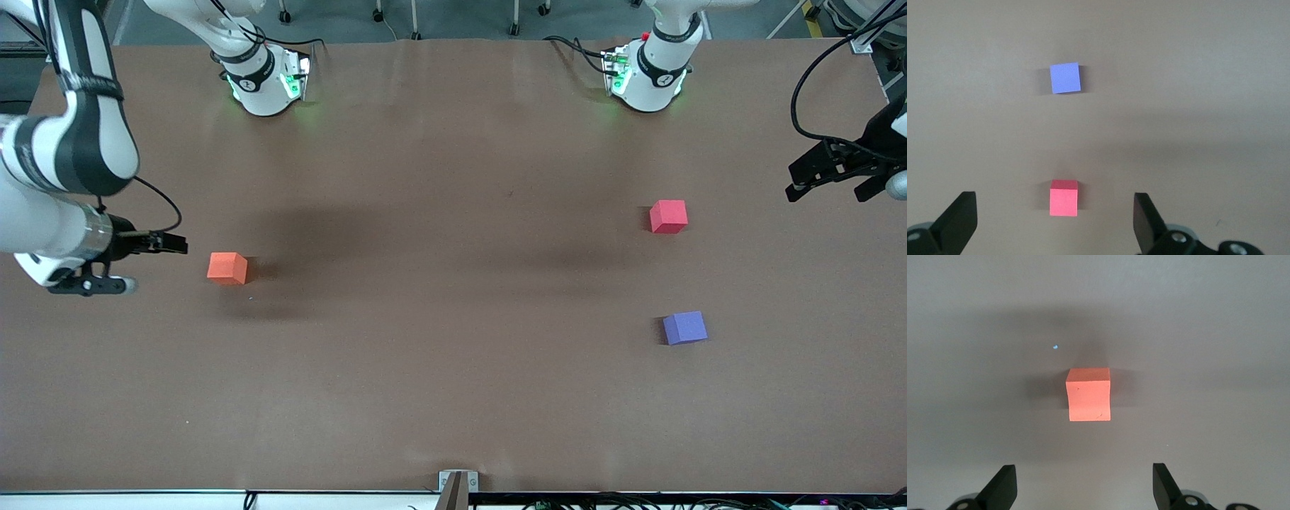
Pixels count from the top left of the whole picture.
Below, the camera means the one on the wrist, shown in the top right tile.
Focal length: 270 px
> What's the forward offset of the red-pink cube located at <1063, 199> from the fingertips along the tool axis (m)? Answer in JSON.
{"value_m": 0.406}
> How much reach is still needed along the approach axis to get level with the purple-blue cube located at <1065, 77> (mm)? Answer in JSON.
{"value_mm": 413}
